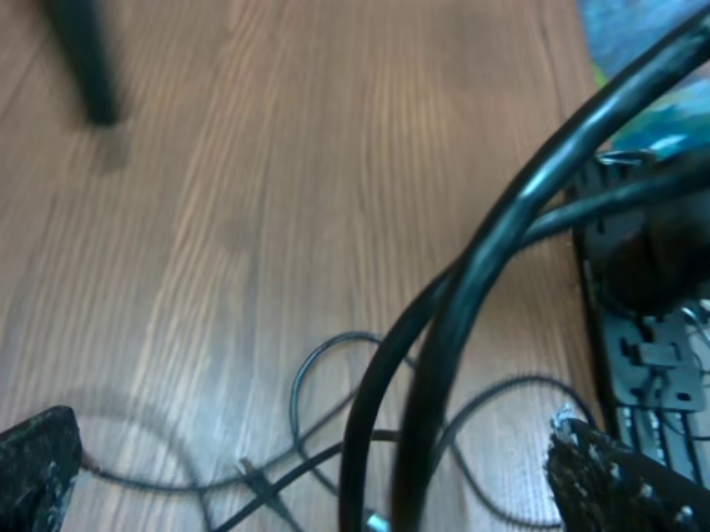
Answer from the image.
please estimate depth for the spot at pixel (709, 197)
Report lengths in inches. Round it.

The depth is 12 in.

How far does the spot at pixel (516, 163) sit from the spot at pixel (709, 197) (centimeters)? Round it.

They're about 22 cm apart.

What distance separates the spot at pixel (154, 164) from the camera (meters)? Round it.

It's 0.46 m away.

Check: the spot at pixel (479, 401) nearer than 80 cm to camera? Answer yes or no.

Yes.

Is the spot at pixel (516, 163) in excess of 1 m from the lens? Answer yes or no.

No.

